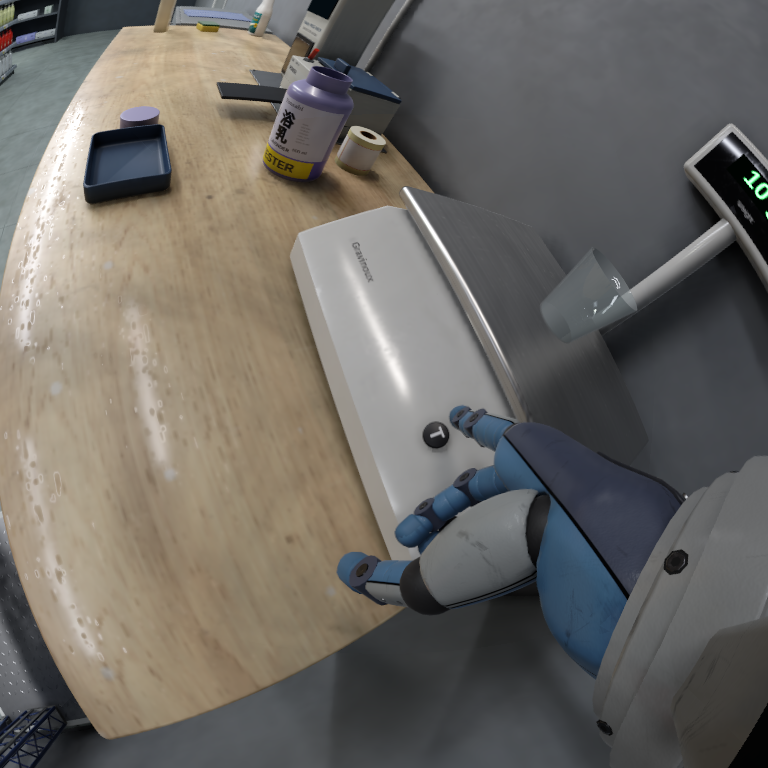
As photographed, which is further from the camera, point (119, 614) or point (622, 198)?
point (622, 198)

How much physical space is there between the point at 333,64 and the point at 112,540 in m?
0.744

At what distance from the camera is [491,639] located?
514mm

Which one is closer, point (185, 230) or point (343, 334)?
point (343, 334)

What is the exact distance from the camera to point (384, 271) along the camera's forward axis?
265mm

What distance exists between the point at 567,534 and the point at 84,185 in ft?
1.410

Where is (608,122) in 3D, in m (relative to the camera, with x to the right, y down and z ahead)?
(0.302, -0.352, 0.296)

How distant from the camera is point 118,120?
28.8 centimetres

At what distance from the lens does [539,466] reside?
82 millimetres

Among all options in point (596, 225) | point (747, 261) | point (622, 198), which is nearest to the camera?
point (747, 261)

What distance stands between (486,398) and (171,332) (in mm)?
242

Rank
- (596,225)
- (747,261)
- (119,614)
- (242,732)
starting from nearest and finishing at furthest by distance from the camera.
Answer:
(119,614), (747,261), (596,225), (242,732)

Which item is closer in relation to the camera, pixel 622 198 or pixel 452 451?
pixel 452 451

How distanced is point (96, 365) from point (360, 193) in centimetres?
39.3

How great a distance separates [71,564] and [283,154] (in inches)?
17.64

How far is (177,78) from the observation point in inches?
15.58

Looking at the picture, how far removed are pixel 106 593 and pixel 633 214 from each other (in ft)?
2.075

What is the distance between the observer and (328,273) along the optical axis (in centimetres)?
26.7

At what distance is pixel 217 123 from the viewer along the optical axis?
373mm

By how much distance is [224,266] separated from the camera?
27.8 cm

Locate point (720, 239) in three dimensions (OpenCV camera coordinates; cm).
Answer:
(36.3, -15.6, 21.8)

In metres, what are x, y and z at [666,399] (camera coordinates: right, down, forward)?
(0.376, 0.021, 0.349)

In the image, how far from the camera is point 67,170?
223mm
